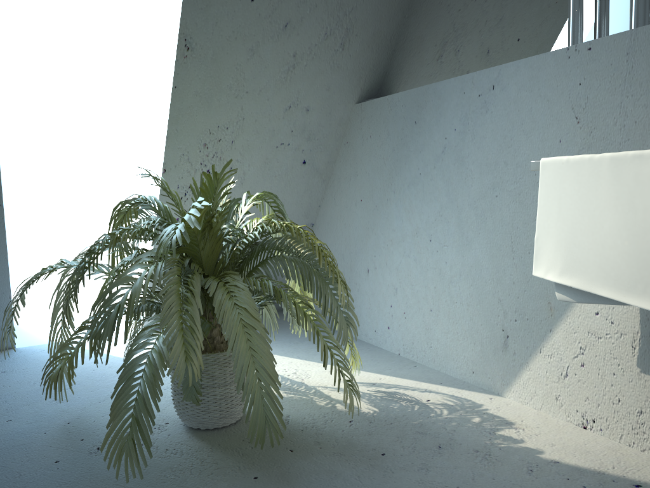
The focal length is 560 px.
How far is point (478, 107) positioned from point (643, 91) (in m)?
0.64

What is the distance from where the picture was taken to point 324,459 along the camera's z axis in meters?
1.67

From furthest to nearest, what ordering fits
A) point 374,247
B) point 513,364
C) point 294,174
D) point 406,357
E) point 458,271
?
point 294,174 → point 374,247 → point 406,357 → point 458,271 → point 513,364

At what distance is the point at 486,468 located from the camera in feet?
5.22

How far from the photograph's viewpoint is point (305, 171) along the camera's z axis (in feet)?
9.95

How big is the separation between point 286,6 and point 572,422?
1.94 m

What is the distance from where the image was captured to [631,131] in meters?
1.62

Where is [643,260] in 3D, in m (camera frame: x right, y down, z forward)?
(0.80, 0.04, 1.41)

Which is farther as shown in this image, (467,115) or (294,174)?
(294,174)

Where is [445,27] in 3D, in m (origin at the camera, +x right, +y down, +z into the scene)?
(0.52, -0.93, 2.43)

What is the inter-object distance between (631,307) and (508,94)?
2.74 feet

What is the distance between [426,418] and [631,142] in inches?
43.0

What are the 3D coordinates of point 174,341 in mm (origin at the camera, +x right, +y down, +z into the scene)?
(-387, 250, 1446)

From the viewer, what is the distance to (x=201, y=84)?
245 cm

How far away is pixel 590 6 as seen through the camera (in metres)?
1.84

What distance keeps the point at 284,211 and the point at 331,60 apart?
96cm

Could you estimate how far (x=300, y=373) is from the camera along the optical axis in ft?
8.09

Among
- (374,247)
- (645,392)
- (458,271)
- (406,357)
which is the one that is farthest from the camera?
(374,247)

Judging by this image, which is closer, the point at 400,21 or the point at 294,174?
the point at 400,21

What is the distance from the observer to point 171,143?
2.58m

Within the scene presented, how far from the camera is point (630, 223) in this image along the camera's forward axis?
1.43 metres

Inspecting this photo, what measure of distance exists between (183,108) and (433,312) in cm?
142

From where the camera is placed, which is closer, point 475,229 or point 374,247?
point 475,229
